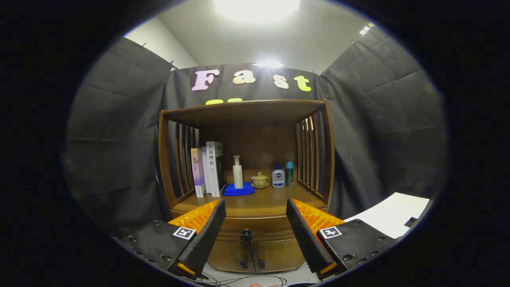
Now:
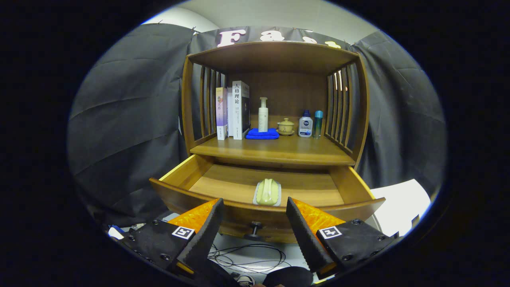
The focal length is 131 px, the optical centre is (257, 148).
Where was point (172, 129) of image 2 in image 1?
[151, 179]
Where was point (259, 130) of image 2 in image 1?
[235, 186]
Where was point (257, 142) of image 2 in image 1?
[234, 198]
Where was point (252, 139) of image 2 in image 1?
[230, 196]
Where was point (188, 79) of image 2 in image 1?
[164, 137]
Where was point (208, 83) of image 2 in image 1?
[183, 141]
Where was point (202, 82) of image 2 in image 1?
[177, 140]
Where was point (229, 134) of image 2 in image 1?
[207, 191]
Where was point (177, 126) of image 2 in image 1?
[155, 176]
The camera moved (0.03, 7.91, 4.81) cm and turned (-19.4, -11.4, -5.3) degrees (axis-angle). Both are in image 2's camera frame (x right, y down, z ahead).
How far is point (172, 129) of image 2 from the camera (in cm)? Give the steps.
Match in image 1: (151, 179)
Lens distortion: too large to triangulate
Depth by eye: about 82.1 cm
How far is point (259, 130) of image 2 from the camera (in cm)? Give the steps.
Match in image 1: (235, 186)
Lens distortion: too large to triangulate
Depth by eye: about 57.7 cm
